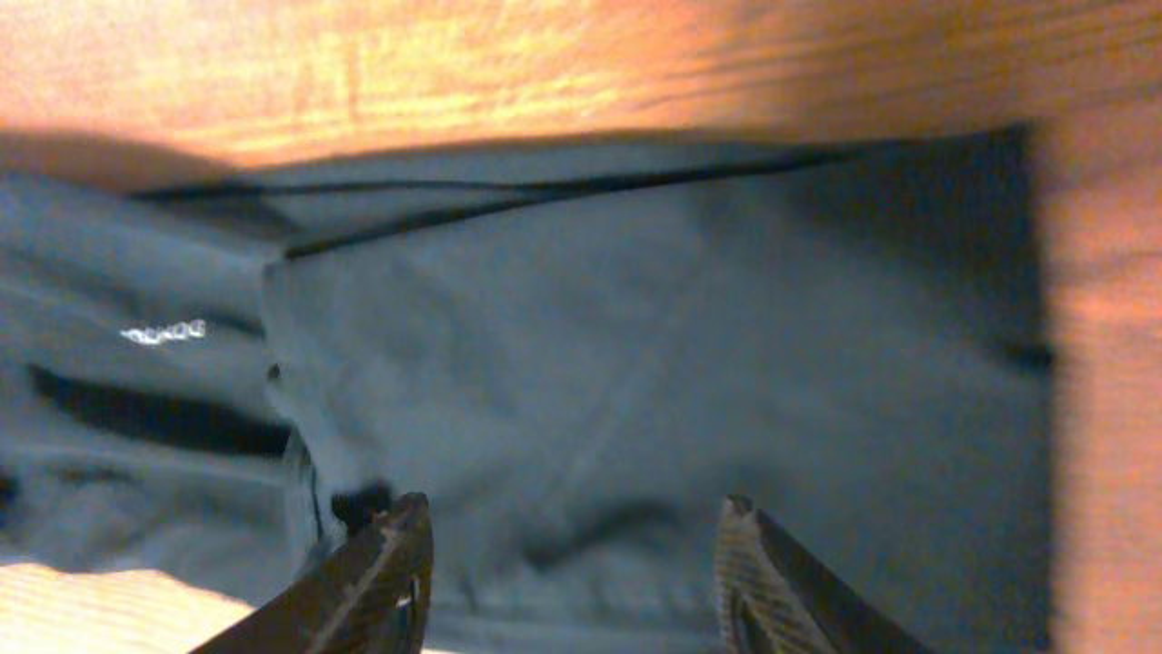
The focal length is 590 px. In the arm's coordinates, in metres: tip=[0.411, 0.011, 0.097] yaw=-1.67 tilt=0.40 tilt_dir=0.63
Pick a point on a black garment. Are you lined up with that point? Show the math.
Black garment: pixel (587, 336)
Where the gripper would land: (659, 396)
Gap right in the image ≈ -0.024 m
Gap up in the image ≈ 0.018 m
Image right, in the arm's axes = (cos(yaw), sin(yaw)) = (cos(-1.67), sin(-1.67)) = (-0.099, -0.995)
Image up, in the arm's axes = (-sin(yaw), cos(yaw)) = (0.995, -0.099)
Move = gap right × image right + gap up × image up = -0.024 × (-0.099, -0.995) + 0.018 × (0.995, -0.099) = (0.020, 0.022) m
New position = tip + move = (0.411, 0.011) + (0.020, 0.022) = (0.431, 0.033) m
Distance to move = √(0.020² + 0.022²) = 0.030 m
Lined up (within 0.02 m)? 0.030 ≥ 0.02, so no
